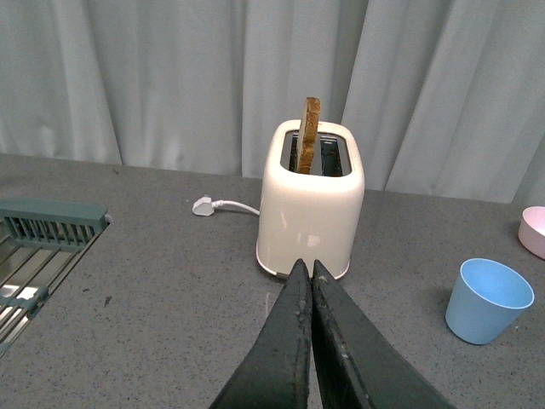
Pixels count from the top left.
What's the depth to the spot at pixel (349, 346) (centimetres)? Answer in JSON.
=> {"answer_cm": 6.6}
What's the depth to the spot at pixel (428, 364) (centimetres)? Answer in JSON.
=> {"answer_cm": 38.9}
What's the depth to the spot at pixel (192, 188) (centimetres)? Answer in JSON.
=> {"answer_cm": 68.3}
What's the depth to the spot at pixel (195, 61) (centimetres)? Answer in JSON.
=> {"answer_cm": 61.4}
